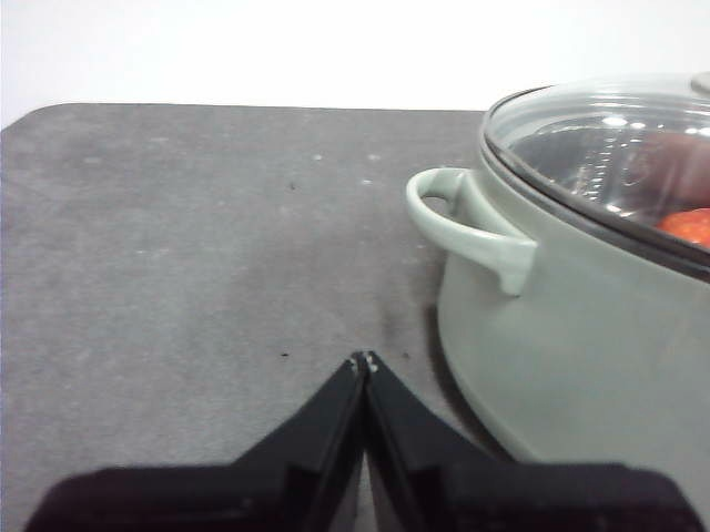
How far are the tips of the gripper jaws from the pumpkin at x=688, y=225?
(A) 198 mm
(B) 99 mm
A
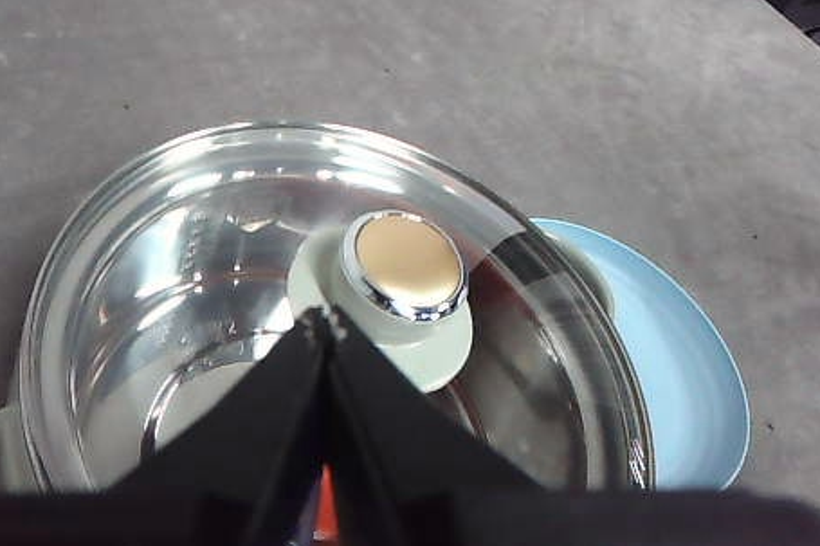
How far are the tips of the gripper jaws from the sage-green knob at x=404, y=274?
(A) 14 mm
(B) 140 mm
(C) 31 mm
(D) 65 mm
B
